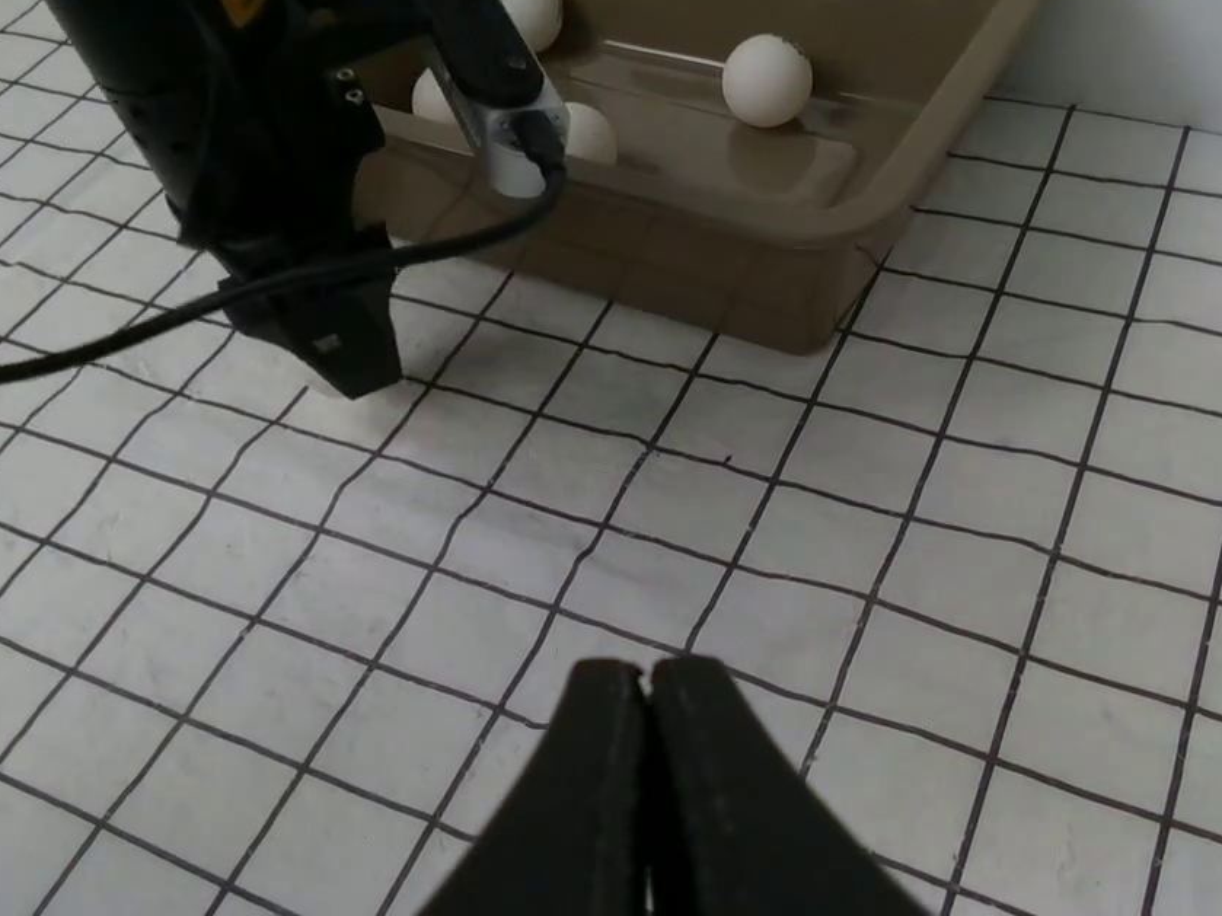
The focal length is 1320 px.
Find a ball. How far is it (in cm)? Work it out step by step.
Location: (769, 69)
Opposite edges: (767, 35), (767, 127)
Size in the image = 127 − 35 = 92 px
Physical size ≈ 4.0 cm
Distance from the camera = focal length × physical size / size in the image = 1320 × 4.0 / 92 = 57.4 cm
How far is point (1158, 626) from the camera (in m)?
0.414
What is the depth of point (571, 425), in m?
0.508
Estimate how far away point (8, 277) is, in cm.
62.4
